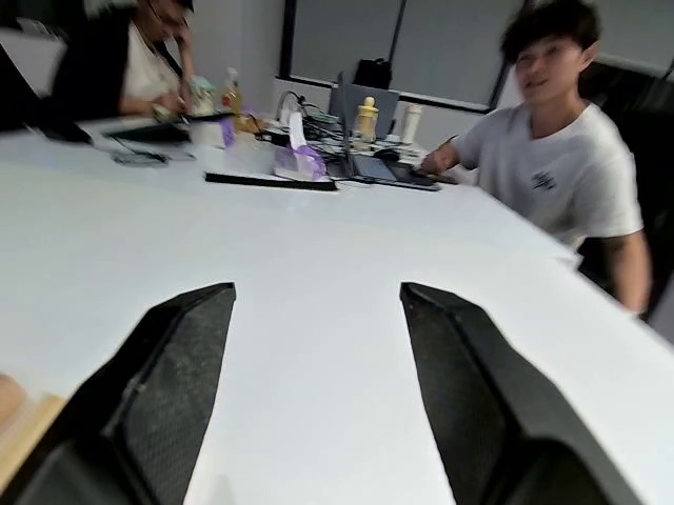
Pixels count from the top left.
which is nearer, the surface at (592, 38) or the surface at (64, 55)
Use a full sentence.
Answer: Of the surface at (64, 55) and the surface at (592, 38), the one nearer the lens is the surface at (592, 38).
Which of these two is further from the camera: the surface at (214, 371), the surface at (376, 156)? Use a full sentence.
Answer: Measured from the camera, the farther of the surface at (214, 371) and the surface at (376, 156) is the surface at (376, 156).
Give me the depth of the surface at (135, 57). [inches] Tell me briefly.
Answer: The depth at the surface at (135, 57) is 41.3 inches.
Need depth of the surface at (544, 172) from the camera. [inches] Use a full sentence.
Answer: The camera is separated from the surface at (544, 172) by 31.2 inches.
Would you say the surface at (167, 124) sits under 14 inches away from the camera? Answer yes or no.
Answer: No.
